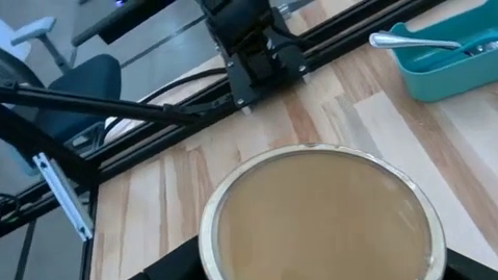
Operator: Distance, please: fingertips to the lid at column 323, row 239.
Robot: 0.025 m.
